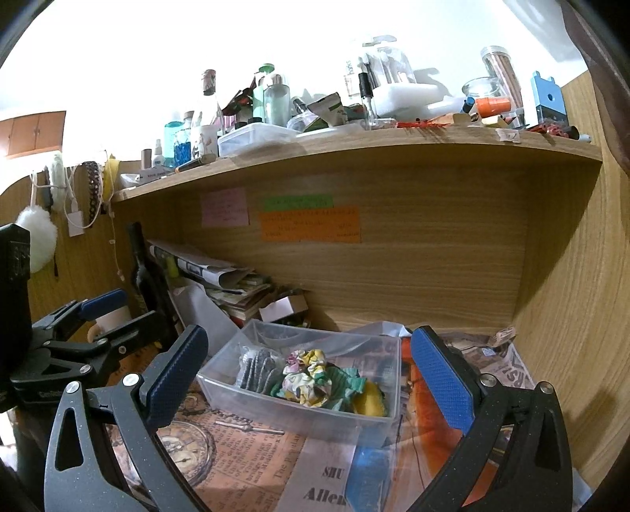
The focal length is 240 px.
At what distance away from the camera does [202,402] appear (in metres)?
0.311

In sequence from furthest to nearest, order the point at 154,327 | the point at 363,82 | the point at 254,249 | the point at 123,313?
the point at 254,249 > the point at 123,313 > the point at 363,82 > the point at 154,327

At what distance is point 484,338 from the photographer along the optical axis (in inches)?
14.40

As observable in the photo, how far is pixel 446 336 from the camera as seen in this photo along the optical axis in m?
0.401

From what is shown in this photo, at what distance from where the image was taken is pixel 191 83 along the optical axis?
18.01 inches

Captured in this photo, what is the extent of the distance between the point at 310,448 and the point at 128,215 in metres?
0.561

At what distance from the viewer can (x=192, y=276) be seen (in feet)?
1.519

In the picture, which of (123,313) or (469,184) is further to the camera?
(123,313)

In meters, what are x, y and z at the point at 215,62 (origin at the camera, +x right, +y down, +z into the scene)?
(-0.234, -0.496, 0.420)

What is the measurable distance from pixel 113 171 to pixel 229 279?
13.51 inches

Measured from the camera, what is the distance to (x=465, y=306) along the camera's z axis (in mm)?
380

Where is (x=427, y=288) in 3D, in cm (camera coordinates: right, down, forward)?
(21.5, 5.0, 40.3)

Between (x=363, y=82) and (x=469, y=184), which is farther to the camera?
(x=469, y=184)

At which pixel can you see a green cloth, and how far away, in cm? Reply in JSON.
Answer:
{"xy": [342, 384], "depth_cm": 27.4}

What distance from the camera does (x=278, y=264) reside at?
51.4 centimetres

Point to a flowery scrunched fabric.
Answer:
[307,372]

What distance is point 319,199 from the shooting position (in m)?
0.436

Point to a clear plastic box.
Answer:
(275,412)

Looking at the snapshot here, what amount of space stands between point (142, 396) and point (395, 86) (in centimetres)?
29.3

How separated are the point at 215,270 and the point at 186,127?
26.1 cm
